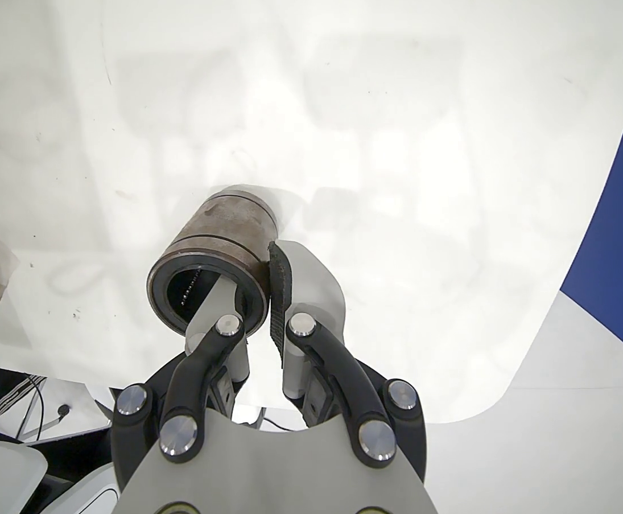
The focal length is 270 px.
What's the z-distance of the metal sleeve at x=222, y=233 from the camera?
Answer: 11.3 centimetres.
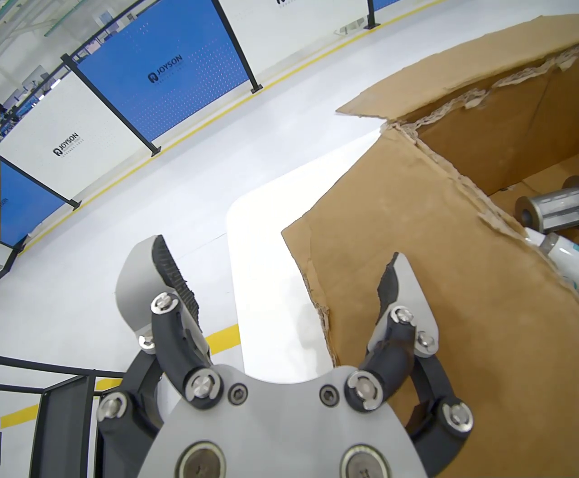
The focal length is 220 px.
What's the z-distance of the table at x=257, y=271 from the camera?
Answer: 32.3 centimetres.
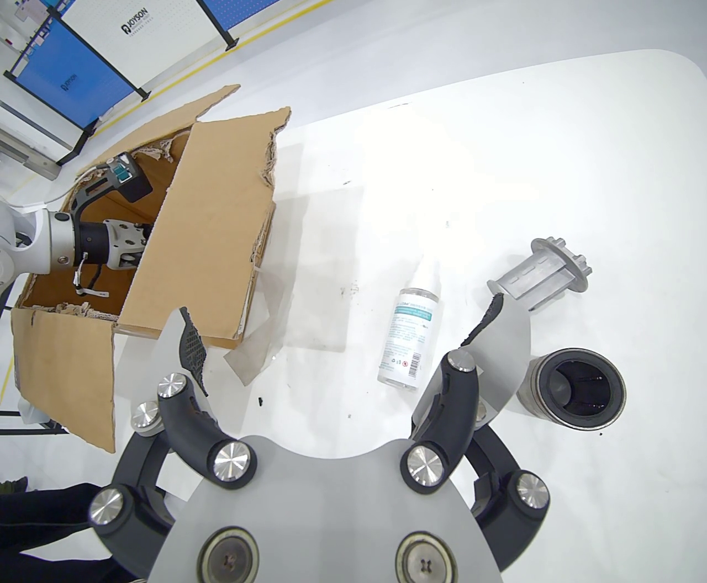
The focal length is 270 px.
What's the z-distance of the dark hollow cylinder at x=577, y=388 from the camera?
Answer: 19.5 centimetres.
